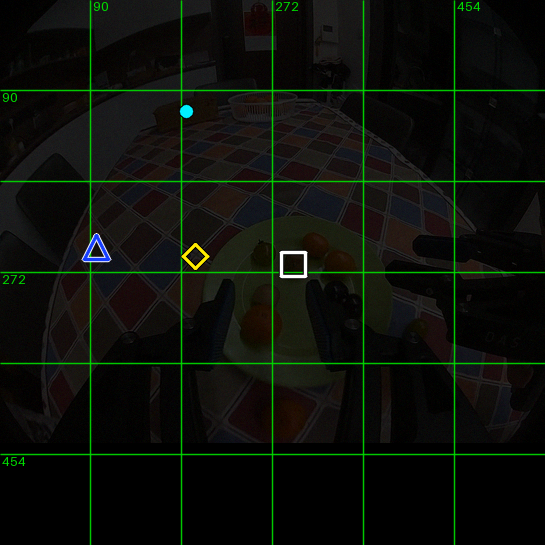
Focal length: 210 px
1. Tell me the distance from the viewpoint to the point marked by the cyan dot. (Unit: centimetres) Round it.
65
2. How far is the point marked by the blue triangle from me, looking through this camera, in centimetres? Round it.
30
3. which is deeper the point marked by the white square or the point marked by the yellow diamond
point marked by the yellow diamond
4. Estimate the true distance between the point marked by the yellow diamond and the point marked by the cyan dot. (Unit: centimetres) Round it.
65
